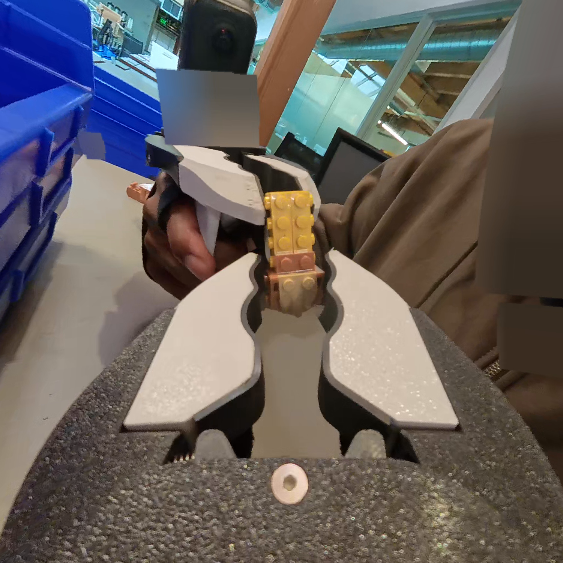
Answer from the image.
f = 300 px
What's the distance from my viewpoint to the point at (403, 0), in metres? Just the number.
2.774
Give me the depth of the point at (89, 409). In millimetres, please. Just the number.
68
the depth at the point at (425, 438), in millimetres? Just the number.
59
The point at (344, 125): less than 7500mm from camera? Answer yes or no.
Yes.
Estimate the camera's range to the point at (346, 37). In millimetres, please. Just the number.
4238
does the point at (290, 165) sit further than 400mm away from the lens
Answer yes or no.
No.
